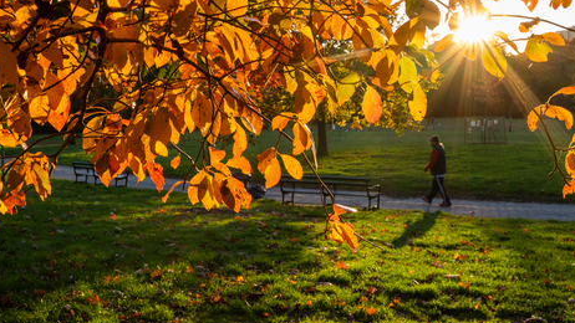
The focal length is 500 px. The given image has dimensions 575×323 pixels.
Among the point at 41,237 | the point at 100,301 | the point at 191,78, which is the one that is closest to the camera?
the point at 191,78

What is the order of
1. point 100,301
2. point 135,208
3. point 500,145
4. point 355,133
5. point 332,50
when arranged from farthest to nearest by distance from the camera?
point 355,133
point 500,145
point 332,50
point 135,208
point 100,301

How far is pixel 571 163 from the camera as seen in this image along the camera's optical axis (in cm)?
160

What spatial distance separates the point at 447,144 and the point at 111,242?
21985 millimetres

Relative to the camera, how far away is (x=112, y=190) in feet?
42.1

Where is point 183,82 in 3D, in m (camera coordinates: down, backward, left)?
(-0.28, -1.78, 0.37)

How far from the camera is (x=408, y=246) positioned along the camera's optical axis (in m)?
6.98

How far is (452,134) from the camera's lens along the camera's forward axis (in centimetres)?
3303

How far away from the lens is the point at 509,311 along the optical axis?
449 cm

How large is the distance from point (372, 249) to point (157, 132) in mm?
5454

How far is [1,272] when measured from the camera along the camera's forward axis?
5.41m

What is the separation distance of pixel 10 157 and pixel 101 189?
11.3m

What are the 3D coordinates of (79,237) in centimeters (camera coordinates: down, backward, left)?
(110, -714, 299)

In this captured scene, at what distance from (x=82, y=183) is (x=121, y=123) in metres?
13.1

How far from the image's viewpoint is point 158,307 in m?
4.42

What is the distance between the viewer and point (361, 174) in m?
16.7

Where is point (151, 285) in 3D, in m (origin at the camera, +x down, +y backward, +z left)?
(1.24, -4.99, 1.37)

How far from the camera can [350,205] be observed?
1107cm

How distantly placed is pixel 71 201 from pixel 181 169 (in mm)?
6328

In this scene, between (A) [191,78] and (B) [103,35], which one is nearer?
(B) [103,35]

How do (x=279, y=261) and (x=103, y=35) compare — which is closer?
(x=103, y=35)

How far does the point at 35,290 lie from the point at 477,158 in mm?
17294

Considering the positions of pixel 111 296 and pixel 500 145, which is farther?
pixel 500 145
